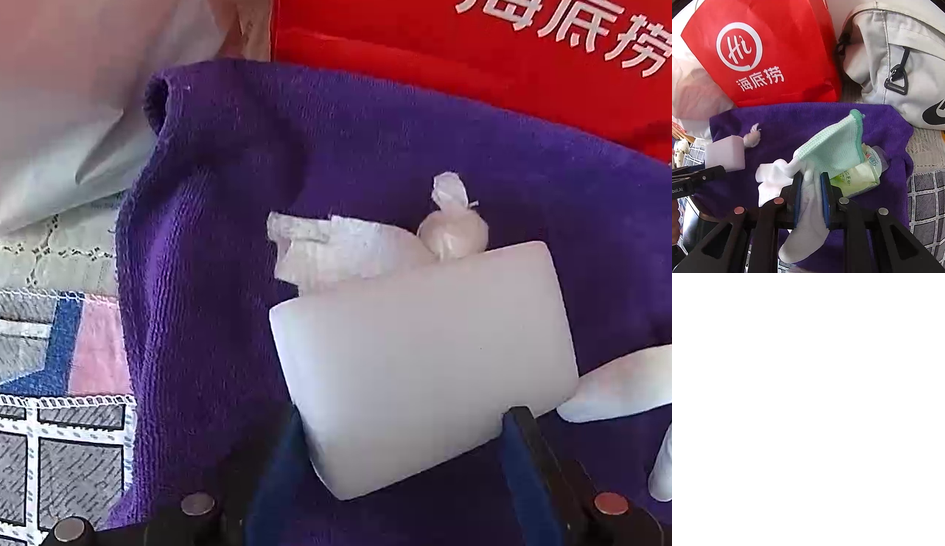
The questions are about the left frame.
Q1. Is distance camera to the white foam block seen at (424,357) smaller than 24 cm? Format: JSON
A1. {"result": true}

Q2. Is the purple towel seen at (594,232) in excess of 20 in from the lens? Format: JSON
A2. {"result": false}

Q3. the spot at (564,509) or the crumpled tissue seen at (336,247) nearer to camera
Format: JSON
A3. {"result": "spot at (564,509)"}

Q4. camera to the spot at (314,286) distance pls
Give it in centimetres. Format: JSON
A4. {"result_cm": 15.2}

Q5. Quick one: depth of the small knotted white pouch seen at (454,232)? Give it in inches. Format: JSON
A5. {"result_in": 6.4}

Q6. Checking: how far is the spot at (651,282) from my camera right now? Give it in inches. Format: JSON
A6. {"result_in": 7.4}

